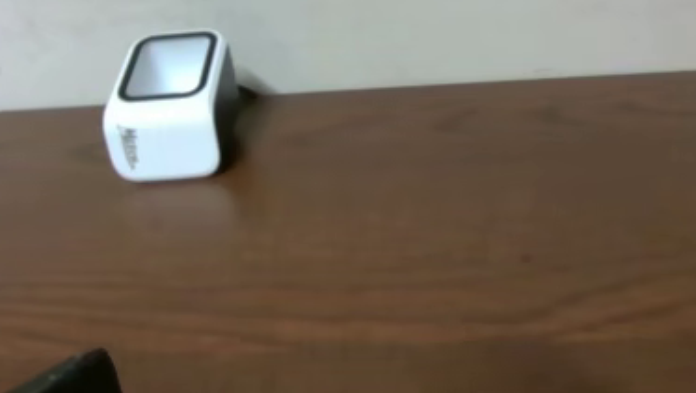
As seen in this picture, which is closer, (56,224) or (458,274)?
(458,274)

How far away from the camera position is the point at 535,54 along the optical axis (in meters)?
0.581

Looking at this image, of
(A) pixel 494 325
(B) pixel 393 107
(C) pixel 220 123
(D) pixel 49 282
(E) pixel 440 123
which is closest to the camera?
(A) pixel 494 325

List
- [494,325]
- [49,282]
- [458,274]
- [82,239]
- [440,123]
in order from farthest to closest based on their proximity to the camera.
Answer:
[440,123]
[82,239]
[49,282]
[458,274]
[494,325]

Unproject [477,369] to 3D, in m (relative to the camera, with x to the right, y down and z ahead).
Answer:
(0.066, 0.088, 0.305)

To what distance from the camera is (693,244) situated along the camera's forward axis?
14.05 inches

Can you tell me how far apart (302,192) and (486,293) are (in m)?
0.178

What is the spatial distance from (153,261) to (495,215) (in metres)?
0.234

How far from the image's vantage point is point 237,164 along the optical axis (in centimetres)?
52.3

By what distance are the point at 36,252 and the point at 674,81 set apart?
56.9 centimetres

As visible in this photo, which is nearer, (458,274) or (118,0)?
(458,274)

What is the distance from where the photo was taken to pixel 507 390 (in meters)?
0.292

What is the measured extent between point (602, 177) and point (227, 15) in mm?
381

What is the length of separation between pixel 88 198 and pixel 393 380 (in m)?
0.316

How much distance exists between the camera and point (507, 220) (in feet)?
1.332

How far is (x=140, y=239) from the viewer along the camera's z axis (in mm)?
447

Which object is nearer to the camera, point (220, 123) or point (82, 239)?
point (82, 239)

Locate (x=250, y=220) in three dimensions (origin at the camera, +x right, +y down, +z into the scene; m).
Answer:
(-0.069, 0.017, 0.449)

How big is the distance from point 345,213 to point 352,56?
0.734 feet

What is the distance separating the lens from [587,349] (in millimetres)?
304

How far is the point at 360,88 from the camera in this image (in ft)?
2.044

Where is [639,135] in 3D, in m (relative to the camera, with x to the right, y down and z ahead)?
(0.242, -0.051, 0.477)

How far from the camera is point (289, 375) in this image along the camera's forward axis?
32.2 centimetres
